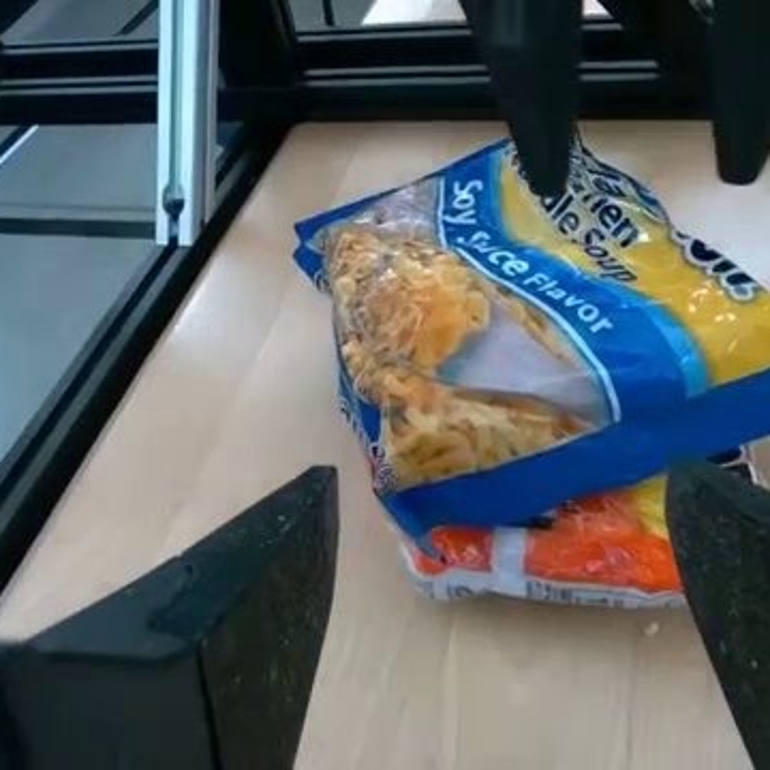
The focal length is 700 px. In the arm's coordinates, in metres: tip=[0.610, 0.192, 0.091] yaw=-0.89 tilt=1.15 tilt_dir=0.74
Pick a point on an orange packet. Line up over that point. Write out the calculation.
Orange packet: pixel (561, 561)
Spot straight below the gripper: (525, 706)
Error right in the picture ≈ 0.011 m
Error up in the picture ≈ 0.017 m
Picture right, in the arm's axes = (cos(yaw), sin(yaw)) = (cos(-0.89), sin(-0.89)) = (0.629, -0.777)
Picture up, in the arm's axes = (-sin(yaw), cos(yaw)) = (0.777, 0.629)
Move = error right * picture right + error up * picture up = 0.011 * (0.629, -0.777) + 0.017 * (0.777, 0.629) = (0.020, 0.002) m
Goal = tip + move = (0.610, 0.192) + (0.020, 0.002) = (0.630, 0.194) m
Length of the move = sqrt(0.020^2 + 0.002^2) = 0.02010 m
Lined up before moving (within 0.02 m)? 0.02010 >= 0.02, so no
